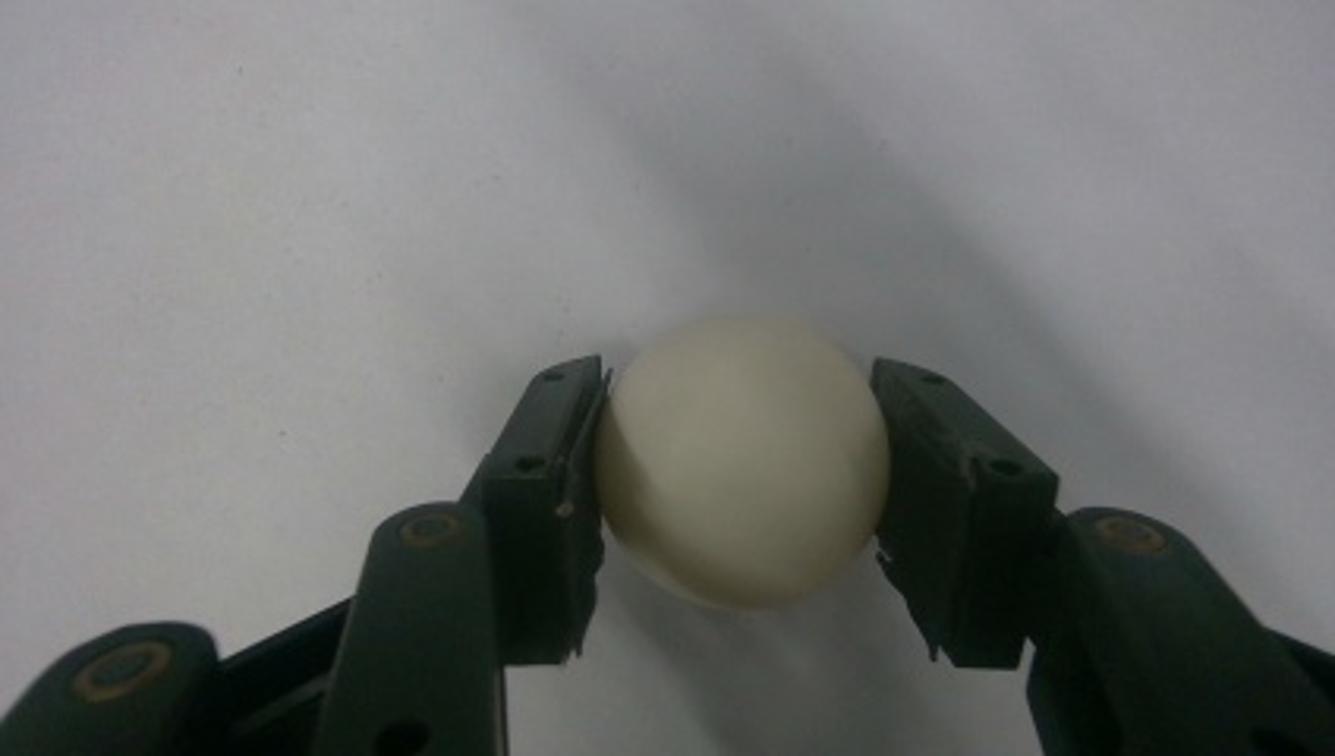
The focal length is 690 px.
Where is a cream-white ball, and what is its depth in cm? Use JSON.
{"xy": [741, 464], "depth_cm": 7.9}
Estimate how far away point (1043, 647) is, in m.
0.070
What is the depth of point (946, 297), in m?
0.120
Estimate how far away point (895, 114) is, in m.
0.121
